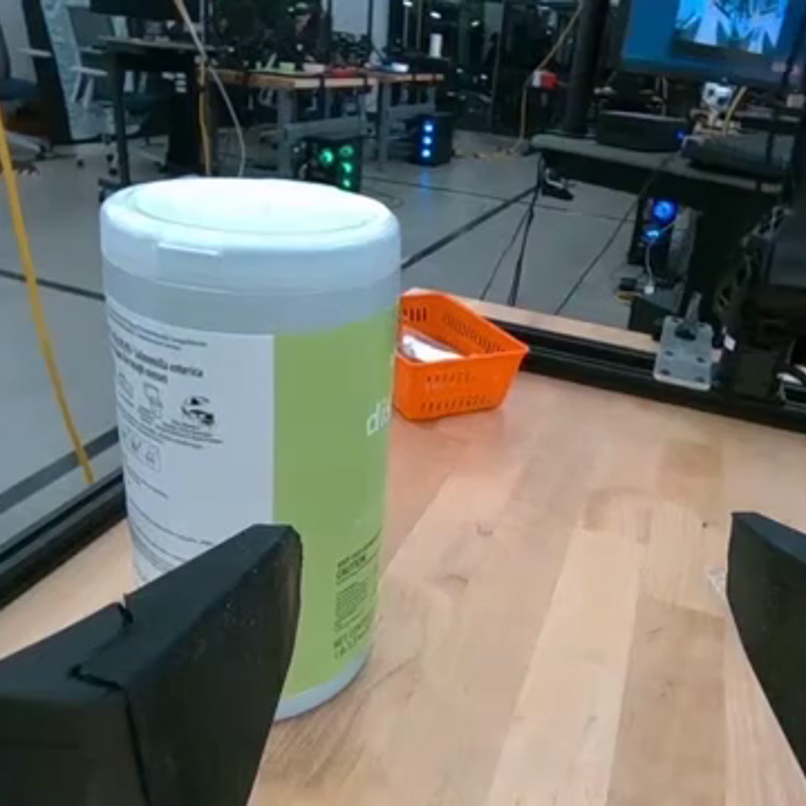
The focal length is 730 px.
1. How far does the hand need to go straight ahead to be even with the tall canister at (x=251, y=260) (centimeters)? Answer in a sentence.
Along the gripper's pointing direction, the tall canister at (x=251, y=260) lies ahead of the fingertips by 13.0 centimeters.
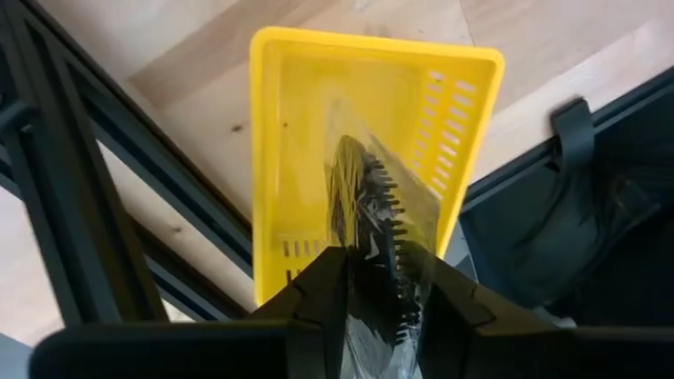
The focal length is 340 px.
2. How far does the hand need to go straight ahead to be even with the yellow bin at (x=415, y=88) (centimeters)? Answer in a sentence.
Along the gripper's pointing direction, the yellow bin at (x=415, y=88) lies ahead of the fingertips by 13.1 centimeters.
